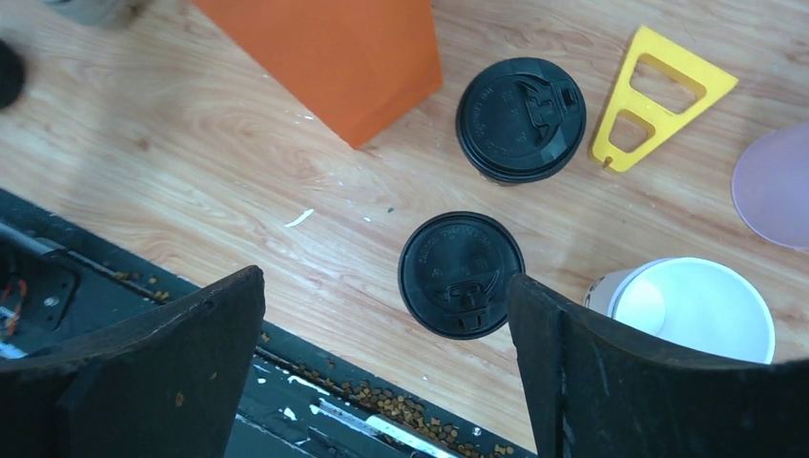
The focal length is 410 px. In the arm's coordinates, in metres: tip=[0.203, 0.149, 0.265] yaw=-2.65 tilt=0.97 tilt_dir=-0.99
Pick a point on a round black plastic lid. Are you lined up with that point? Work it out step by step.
Round black plastic lid: pixel (462, 257)
Going straight down, the gripper lands at: (421, 270)
Gap right in the picture ~ 0.028 m
Gap up in the picture ~ 0.009 m
Picture right, in the arm's axes = (cos(yaw), sin(yaw)) = (cos(-2.65), sin(-2.65)) = (-0.882, -0.472)
Picture up, in the arm's axes = (-sin(yaw), cos(yaw)) = (0.472, -0.882)
Move = gap right * picture right + gap up * picture up = 0.028 * (-0.882, -0.472) + 0.009 * (0.472, -0.882) = (-0.020, -0.021) m
New position = tip + move = (0.203, 0.149) + (-0.020, -0.021) = (0.183, 0.128) m
Length of the move = sqrt((-0.020)**2 + (-0.021)**2) = 0.029 m
Lined up (within 0.02 m)? 0.029 >= 0.02, so no
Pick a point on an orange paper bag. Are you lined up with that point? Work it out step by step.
Orange paper bag: pixel (349, 50)
Going straight down, the gripper lands at: (421, 270)
Gap right in the picture ~ -0.043 m
Gap up in the picture ~ 0.143 m
Picture right, in the arm's axes = (cos(yaw), sin(yaw)) = (cos(-2.65), sin(-2.65)) = (-0.882, -0.472)
Picture up, in the arm's axes = (-sin(yaw), cos(yaw)) = (0.472, -0.882)
Move = gap right * picture right + gap up * picture up = -0.043 * (-0.882, -0.472) + 0.143 * (0.472, -0.882) = (0.105, -0.106) m
New position = tip + move = (0.203, 0.149) + (0.105, -0.106) = (0.308, 0.043) m
Length of the move = sqrt(0.105**2 + (-0.106)**2) = 0.149 m
Lined up (within 0.02 m)? 0.149 >= 0.02, so no
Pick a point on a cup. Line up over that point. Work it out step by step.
Cup: pixel (771, 174)
Going straight down, the gripper lands at: (421, 270)
Gap right in the picture ~ 0.271 m
Gap up in the picture ~ 0.074 m
Picture right, in the arm's axes = (cos(yaw), sin(yaw)) = (cos(-2.65), sin(-2.65)) = (-0.882, -0.472)
Picture up, in the arm's axes = (-sin(yaw), cos(yaw)) = (0.472, -0.882)
Move = gap right * picture right + gap up * picture up = 0.271 * (-0.882, -0.472) + 0.074 * (0.472, -0.882) = (-0.204, -0.193) m
New position = tip + move = (0.203, 0.149) + (-0.204, -0.193) = (-0.001, -0.044) m
Length of the move = sqrt((-0.204)**2 + (-0.193)**2) = 0.281 m
Lined up already (within 0.02 m)? 0.281 >= 0.02, so no
